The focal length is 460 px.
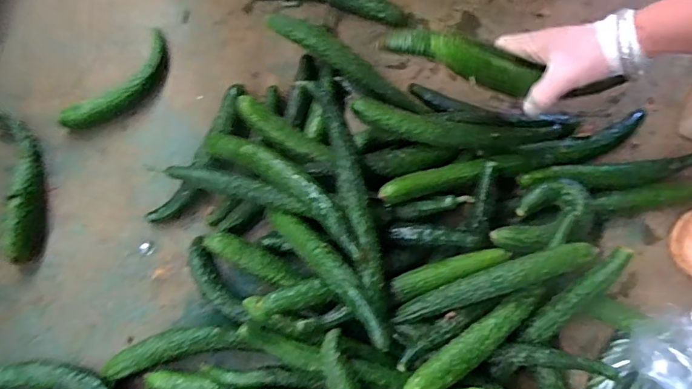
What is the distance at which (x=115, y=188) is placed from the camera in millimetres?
560

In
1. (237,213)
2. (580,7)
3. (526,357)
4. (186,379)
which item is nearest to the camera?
(526,357)

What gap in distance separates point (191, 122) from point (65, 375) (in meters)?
0.31

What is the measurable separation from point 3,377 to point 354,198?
41.6cm

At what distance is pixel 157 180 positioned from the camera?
0.55 m

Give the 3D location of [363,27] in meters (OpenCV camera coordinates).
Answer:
(0.023, -0.222, 0.610)

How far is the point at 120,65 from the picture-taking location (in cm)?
61.5

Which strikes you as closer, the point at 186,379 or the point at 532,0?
the point at 186,379

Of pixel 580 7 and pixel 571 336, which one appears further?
pixel 580 7

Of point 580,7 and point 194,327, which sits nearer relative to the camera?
point 194,327

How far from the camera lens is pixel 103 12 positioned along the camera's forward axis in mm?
628

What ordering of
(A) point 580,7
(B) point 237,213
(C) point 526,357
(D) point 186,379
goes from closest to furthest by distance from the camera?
(C) point 526,357 → (D) point 186,379 → (B) point 237,213 → (A) point 580,7

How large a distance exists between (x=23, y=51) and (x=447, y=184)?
1.893ft

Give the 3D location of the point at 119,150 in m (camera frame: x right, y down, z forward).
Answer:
(-0.282, -0.055, 0.570)

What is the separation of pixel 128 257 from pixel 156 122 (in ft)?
0.56

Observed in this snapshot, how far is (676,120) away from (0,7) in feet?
2.96

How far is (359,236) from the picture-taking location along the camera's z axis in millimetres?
449

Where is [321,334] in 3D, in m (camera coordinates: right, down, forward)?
(-0.025, 0.142, 0.465)

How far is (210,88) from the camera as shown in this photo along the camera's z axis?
59.5cm

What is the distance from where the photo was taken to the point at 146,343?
48.6cm

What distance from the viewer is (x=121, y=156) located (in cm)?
56.8

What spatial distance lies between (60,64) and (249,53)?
0.25 metres

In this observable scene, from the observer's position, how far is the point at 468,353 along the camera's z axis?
1.363 feet
